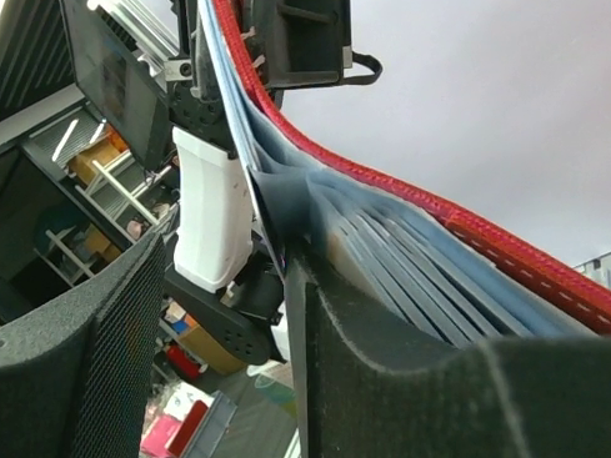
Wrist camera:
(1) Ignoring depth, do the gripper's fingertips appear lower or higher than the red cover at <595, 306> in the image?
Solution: Higher
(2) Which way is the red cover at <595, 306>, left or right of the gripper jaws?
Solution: Right
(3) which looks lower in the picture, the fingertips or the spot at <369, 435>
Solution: The spot at <369, 435>
